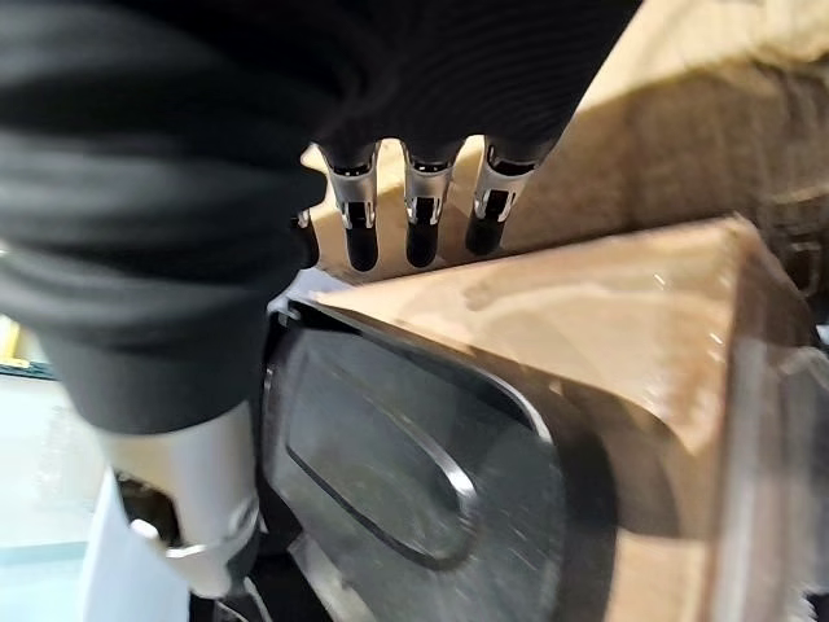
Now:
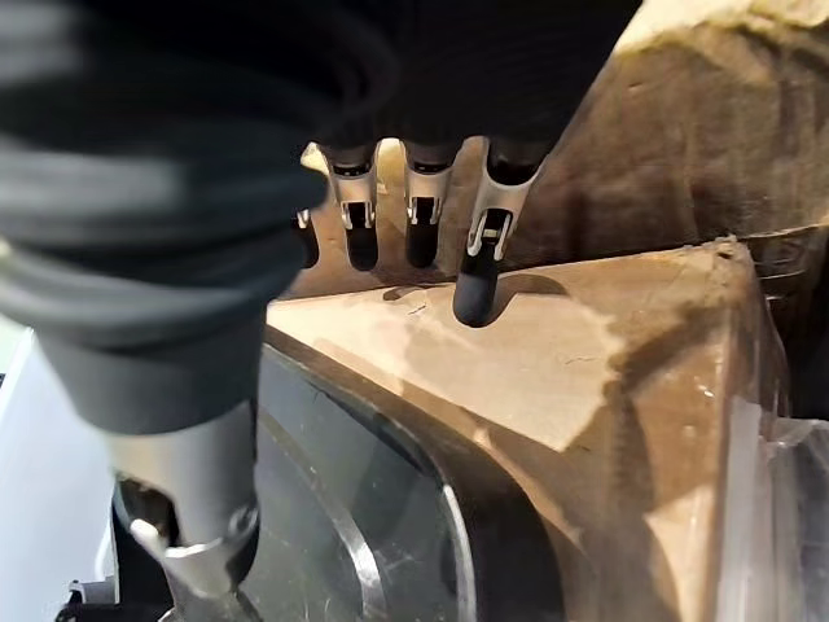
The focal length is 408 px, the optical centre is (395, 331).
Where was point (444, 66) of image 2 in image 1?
on the gripper
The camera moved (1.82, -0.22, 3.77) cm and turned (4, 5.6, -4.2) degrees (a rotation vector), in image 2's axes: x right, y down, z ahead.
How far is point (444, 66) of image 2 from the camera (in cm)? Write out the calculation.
Same point in image 1: it moves with the camera, so can't triangulate
Depth ≈ 6.4 cm
